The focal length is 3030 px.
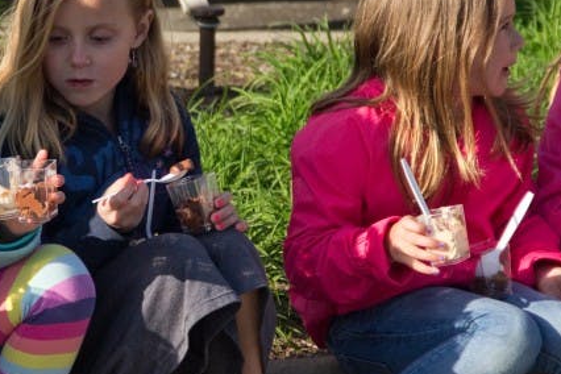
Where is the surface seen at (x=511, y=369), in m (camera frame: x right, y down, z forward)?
(0.43, 0.34, 5.62)

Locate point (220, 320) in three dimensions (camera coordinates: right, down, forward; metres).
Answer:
(-0.11, 0.24, 5.43)

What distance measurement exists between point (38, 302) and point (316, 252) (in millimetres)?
791

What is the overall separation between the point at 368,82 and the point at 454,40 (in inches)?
10.1

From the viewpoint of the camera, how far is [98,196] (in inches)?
230

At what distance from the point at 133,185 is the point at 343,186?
60 centimetres

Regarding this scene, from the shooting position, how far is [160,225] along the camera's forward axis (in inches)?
233

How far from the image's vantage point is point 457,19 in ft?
19.6

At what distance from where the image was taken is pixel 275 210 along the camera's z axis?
735 cm

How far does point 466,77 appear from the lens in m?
5.99

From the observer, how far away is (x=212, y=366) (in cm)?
564

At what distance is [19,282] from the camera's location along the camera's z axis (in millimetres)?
5326

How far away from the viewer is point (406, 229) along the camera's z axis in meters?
5.56

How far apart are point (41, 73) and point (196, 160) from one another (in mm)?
425

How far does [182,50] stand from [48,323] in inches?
177

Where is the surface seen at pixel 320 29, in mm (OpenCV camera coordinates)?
(125, -491, 9474)

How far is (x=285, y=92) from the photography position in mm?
8190

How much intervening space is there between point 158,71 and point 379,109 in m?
0.44
